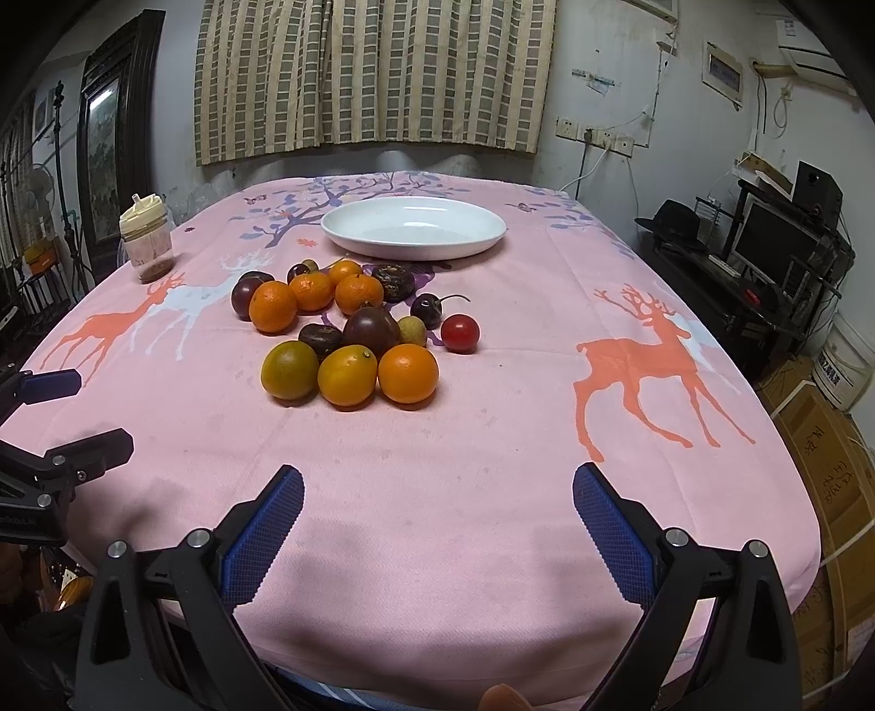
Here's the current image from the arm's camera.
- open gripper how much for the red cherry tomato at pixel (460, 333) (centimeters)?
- 3.0cm
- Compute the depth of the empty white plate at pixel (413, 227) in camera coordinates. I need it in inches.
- About 18.9in.
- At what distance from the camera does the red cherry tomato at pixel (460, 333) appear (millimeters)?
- That's 248mm.
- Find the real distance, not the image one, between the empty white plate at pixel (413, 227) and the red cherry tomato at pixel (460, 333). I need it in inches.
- About 12.1in apart.
